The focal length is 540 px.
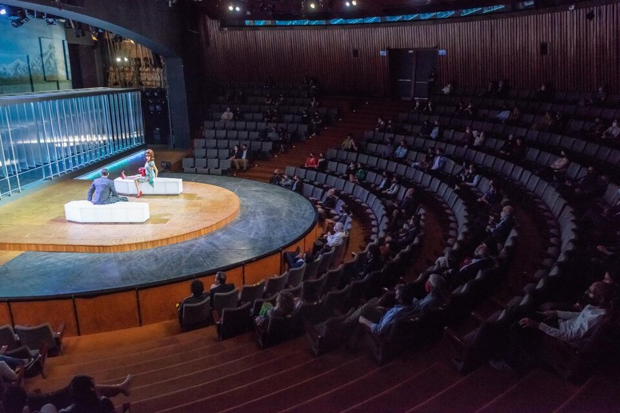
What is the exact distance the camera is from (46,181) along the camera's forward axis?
33.9 feet

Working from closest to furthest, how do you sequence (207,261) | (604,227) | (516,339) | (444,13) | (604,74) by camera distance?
(516,339)
(604,227)
(207,261)
(604,74)
(444,13)

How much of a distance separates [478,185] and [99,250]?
560cm

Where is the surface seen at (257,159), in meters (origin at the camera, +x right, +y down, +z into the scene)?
(-1.30, -1.15, 13.20)

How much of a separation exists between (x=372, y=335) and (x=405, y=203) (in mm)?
4241

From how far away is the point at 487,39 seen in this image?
13.2 metres

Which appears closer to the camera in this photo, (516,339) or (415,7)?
(516,339)

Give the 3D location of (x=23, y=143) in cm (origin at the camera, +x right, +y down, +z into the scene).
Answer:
(-513, -113, 959)

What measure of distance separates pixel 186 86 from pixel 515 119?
29.9 ft

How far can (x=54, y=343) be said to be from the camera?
4.90 metres

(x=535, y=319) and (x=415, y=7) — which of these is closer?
(x=535, y=319)

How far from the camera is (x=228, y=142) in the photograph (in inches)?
528

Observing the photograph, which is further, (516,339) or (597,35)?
(597,35)

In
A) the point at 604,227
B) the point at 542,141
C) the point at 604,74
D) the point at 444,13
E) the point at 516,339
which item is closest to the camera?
the point at 516,339

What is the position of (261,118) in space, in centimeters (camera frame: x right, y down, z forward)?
(-131, -237, 1439)

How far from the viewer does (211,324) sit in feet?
18.2

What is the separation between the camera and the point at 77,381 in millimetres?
2955

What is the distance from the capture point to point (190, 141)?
15.5 meters

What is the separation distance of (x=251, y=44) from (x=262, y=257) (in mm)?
11501

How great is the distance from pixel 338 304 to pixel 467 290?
3.87ft

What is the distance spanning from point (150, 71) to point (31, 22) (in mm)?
4405

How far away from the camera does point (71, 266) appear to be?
6.57 m

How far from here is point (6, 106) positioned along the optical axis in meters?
9.04
